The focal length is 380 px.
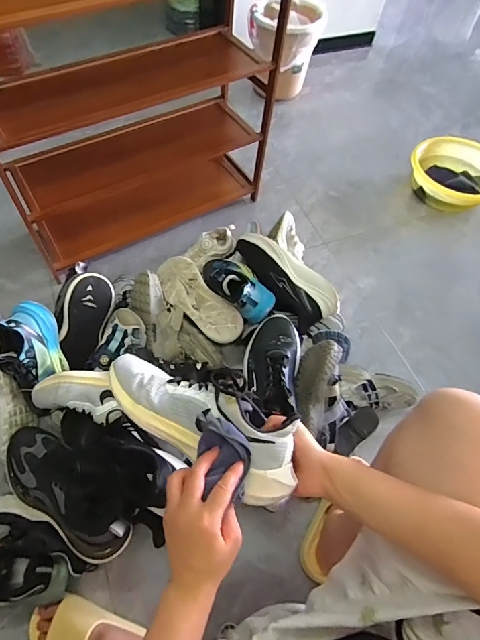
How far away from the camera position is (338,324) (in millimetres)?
938

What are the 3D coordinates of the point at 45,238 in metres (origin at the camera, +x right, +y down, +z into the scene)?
(-0.529, -0.220, 0.987)

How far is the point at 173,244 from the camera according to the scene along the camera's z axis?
3.704ft

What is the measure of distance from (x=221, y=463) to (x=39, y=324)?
1.680 feet

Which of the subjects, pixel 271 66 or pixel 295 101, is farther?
pixel 295 101

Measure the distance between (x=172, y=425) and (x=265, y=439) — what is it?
0.402ft

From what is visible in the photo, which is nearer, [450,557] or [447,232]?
[450,557]

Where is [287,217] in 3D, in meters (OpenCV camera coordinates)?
(0.128, -0.289, 1.085)

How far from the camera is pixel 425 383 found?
97.5 cm

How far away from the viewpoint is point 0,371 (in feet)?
2.351

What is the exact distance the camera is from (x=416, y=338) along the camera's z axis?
3.455 ft

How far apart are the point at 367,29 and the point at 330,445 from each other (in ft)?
6.100

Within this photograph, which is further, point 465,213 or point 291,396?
point 465,213

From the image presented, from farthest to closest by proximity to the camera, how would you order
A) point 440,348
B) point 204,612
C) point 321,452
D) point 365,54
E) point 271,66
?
1. point 365,54
2. point 440,348
3. point 271,66
4. point 321,452
5. point 204,612

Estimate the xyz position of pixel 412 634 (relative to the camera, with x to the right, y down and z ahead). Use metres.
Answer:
(0.184, 0.340, 0.425)

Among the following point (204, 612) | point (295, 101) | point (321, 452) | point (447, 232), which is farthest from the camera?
point (295, 101)

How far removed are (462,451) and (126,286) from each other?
30.30 inches

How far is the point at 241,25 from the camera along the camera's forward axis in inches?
57.59

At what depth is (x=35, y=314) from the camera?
72.0 centimetres

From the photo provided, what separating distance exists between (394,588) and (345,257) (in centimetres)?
86.1

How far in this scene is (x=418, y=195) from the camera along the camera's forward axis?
1286mm

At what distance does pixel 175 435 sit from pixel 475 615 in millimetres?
362

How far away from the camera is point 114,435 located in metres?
0.643
